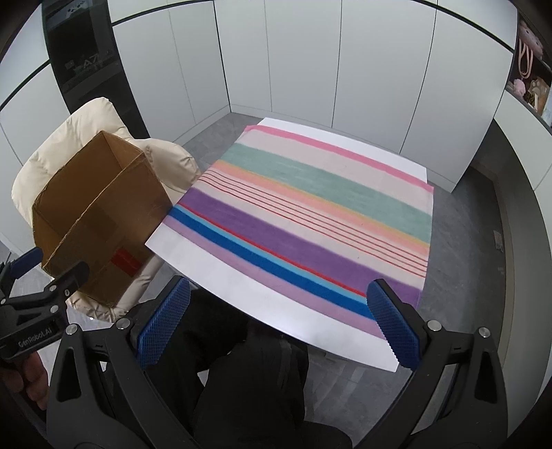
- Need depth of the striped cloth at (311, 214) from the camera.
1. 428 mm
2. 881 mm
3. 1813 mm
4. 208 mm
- 1.
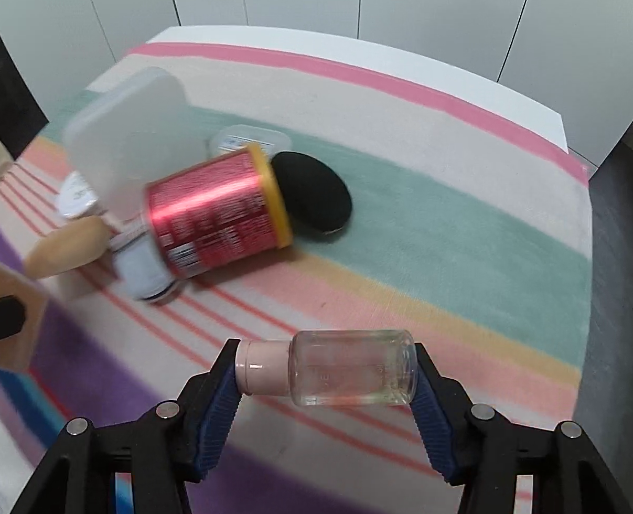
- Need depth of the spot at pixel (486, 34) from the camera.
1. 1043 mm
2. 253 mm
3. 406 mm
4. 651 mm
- 4.
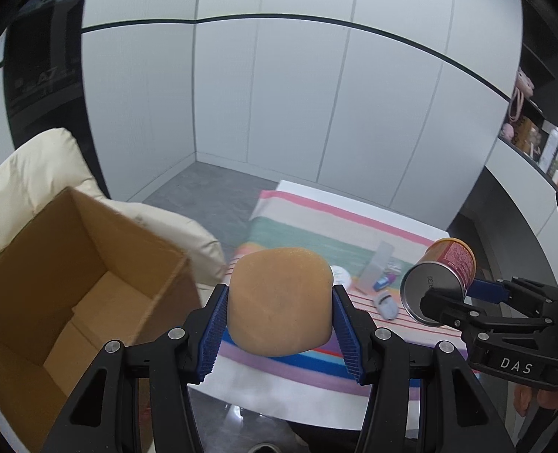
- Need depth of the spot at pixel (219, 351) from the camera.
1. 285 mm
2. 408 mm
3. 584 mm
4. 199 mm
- 1.
